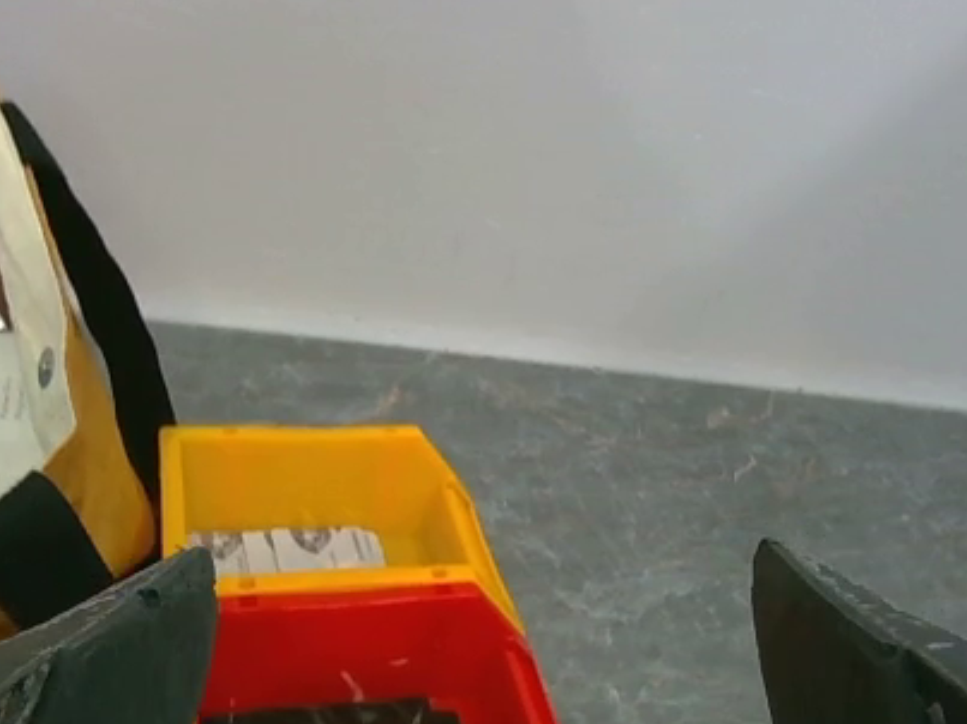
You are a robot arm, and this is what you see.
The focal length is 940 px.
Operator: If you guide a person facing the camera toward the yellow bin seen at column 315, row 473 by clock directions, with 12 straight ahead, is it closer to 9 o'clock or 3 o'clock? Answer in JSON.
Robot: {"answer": "3 o'clock"}
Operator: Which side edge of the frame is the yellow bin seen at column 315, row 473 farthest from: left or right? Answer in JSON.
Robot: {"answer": "right"}
